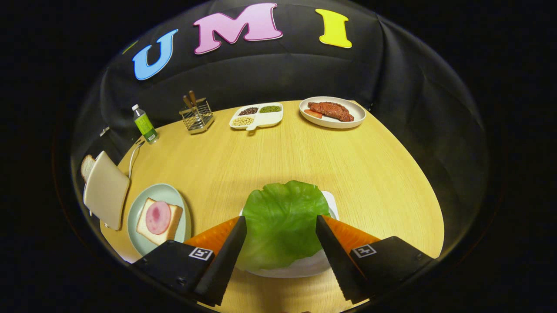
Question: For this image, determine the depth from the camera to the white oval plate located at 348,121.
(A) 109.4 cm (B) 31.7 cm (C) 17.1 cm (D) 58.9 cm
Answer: B

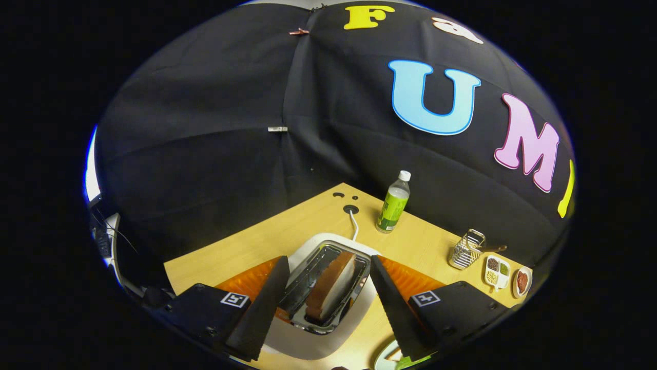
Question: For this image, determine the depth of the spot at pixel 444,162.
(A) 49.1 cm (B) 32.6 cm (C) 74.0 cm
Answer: A

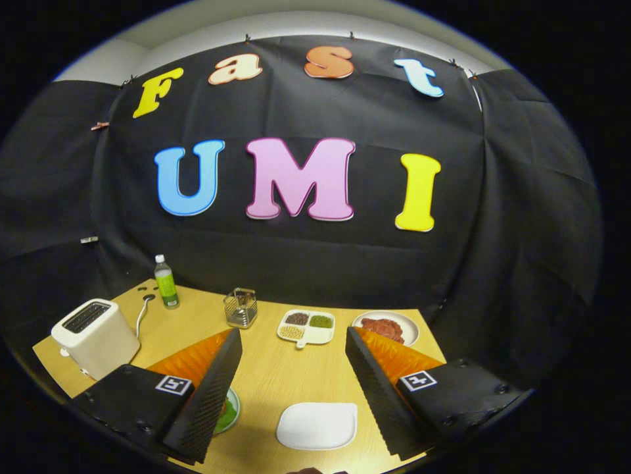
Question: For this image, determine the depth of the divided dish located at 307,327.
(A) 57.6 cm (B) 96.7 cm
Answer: A

